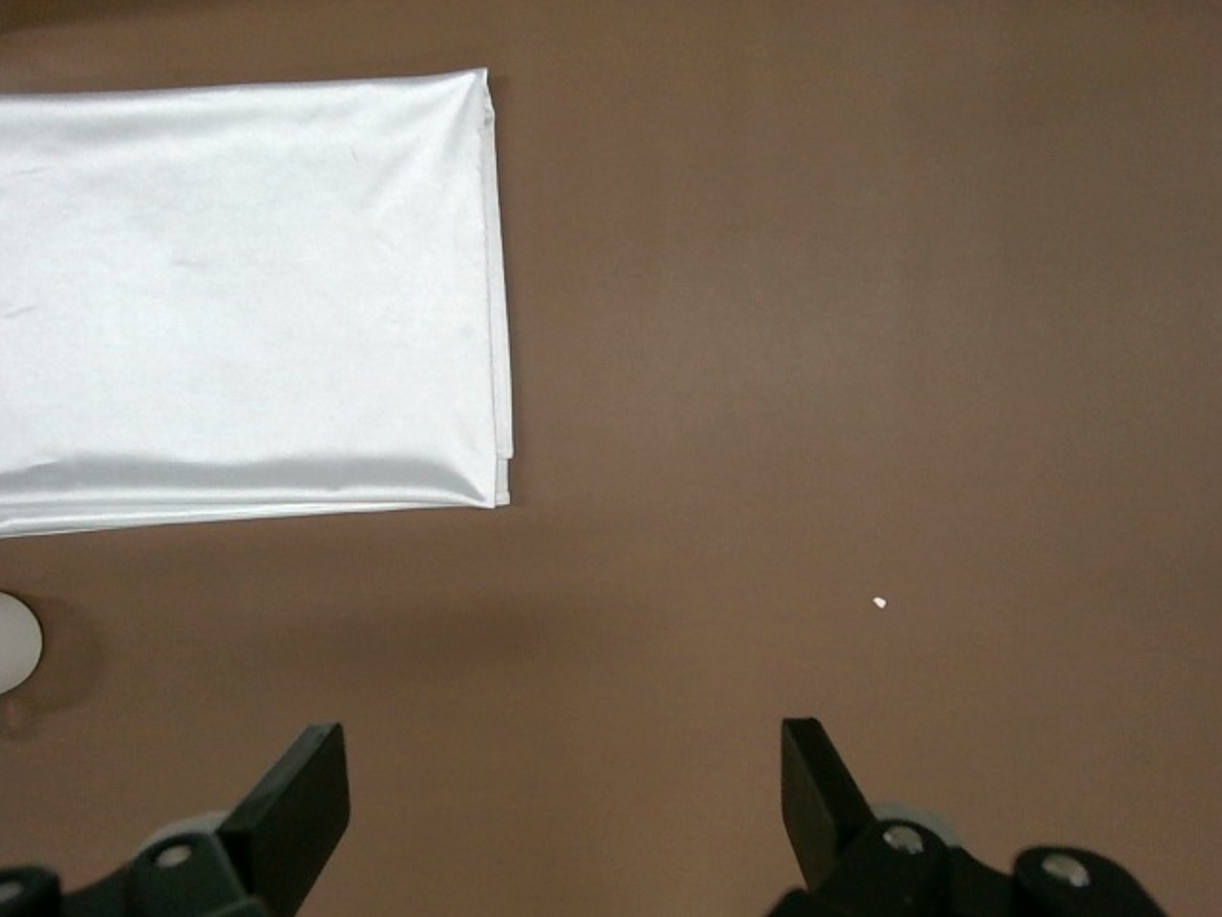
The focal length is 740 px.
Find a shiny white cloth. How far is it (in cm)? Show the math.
Pixel: (252, 276)
Endpoints: (235, 85), (258, 515)
Span in pixels = √((258 - 235)² + (515 - 85)²) = 431 px
Physical span ≈ 34.9 cm
Distance from the camera = focal length · physical span / span in pixels = 740 · 34.9 / 431 = 59.9 cm
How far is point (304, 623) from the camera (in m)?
0.614
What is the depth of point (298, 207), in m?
0.599
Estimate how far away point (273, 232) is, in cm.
60.0
